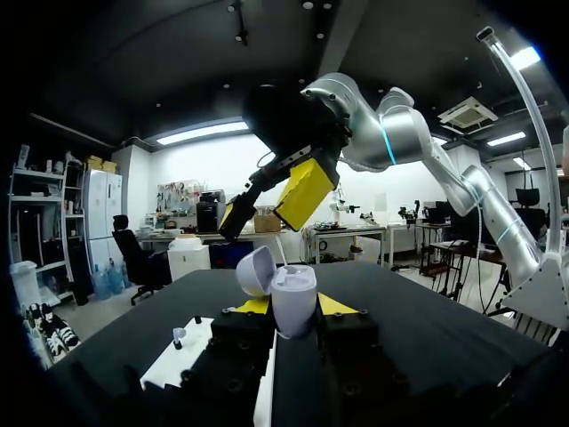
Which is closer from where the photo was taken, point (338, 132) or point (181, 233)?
point (338, 132)

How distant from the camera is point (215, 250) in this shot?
2.588 m

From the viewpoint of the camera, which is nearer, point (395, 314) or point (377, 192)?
point (395, 314)

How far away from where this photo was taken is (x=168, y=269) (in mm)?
1941

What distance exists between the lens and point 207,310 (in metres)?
0.327

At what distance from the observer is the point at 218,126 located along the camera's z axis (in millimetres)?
2557

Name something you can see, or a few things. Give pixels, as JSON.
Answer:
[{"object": "rounded lid", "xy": [255, 271]}]

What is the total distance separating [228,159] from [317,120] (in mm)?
3244

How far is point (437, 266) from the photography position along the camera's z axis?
2.275m

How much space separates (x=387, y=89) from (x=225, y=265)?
405.7 cm

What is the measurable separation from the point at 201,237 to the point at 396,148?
2.647 metres

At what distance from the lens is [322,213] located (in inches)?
116.32

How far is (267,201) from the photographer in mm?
3016

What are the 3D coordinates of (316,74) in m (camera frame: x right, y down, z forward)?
(0.269, -2.087, 1.993)

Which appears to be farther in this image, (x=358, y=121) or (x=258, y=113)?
(x=358, y=121)

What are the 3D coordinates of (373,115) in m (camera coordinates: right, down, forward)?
(0.135, -0.193, 0.273)

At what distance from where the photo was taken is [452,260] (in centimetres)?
234.6

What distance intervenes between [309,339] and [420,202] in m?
3.822
